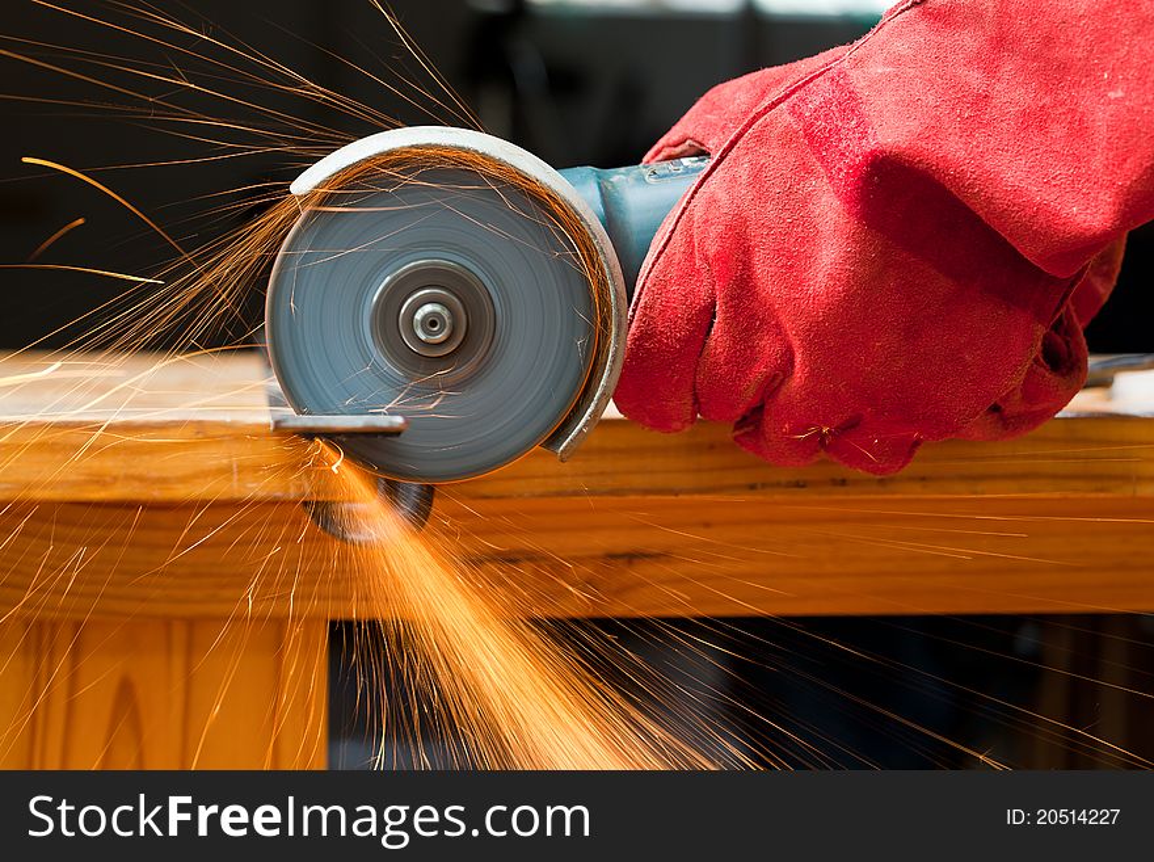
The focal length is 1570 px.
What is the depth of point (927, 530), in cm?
69.6
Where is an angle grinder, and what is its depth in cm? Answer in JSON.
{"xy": [458, 303], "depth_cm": 54.9}
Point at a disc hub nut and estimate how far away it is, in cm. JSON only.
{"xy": [433, 322], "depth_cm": 54.6}
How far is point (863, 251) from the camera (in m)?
0.55
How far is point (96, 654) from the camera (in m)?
0.66
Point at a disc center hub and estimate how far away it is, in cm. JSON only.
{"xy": [433, 318], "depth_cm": 54.6}
